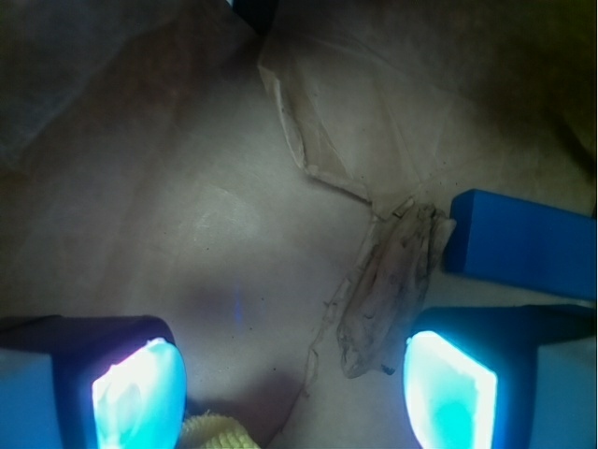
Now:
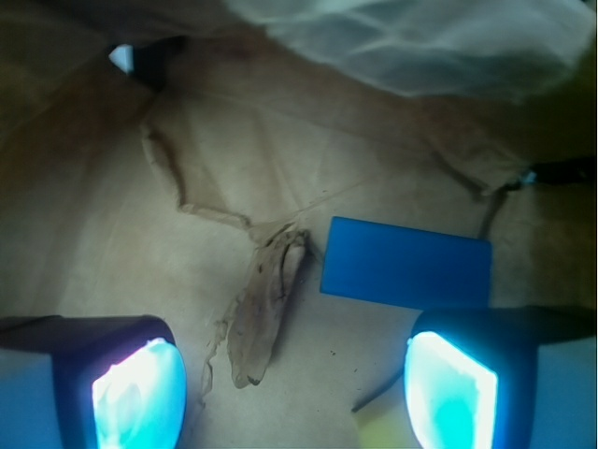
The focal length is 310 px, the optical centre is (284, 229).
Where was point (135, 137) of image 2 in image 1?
[232, 85]
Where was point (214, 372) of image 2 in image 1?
[320, 360]
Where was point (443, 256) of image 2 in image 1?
[577, 236]
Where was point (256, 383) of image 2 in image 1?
[391, 372]
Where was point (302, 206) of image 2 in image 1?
[422, 177]
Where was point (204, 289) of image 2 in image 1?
[310, 266]
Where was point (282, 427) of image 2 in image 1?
[395, 420]
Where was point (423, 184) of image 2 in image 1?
[543, 162]
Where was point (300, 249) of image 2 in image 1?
[453, 222]
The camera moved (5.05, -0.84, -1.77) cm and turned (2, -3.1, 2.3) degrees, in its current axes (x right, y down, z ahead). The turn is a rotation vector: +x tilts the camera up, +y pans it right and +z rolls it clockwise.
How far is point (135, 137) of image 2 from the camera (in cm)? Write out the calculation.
Same point in image 1: (232, 85)
Lens distortion: small
Corrected for the turn = (232, 85) rotated by (-2, 3.1, -2.3) degrees = (244, 101)
Shift in x = 244 − 135 = 109 px
Pixels from centre = 244 − 284 = -40 px
Depth = (focal length × move right − pixels from centre × move ahead) / shift = (310 × 5.05 − (-40) × (-1.77)) / 109 = (1565.5 − 70.8) / 109 = 1494.7 / 109 = 13.7 cm
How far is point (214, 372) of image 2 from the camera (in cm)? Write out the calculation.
Same point in image 1: (320, 360)
Lens distortion: small
Corrected for the turn = (320, 360) rotated by (-2, 3.1, -2.3) degrees = (343, 372)
Shift in x = 343 − 214 = 129 px
Pixels from centre = 343 − 284 = 59 px
Depth = (focal length × move right − pixels from centre × move ahead) / shift = (310 × 5.05 − 59 × (-1.77)) / 129 = (1565.5 − (-104.43)) / 129 = 1669.93 / 129 = 12.9 cm
